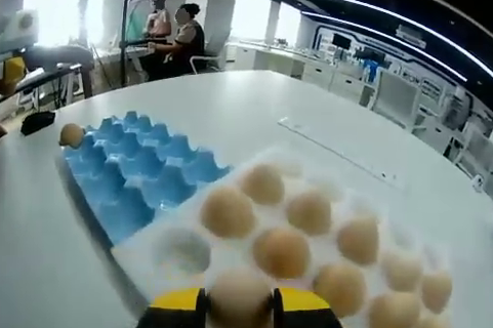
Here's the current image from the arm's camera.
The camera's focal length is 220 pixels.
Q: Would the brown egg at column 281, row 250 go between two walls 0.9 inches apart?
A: no
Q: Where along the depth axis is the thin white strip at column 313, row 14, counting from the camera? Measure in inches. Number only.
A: 211
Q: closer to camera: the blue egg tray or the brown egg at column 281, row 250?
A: brown egg
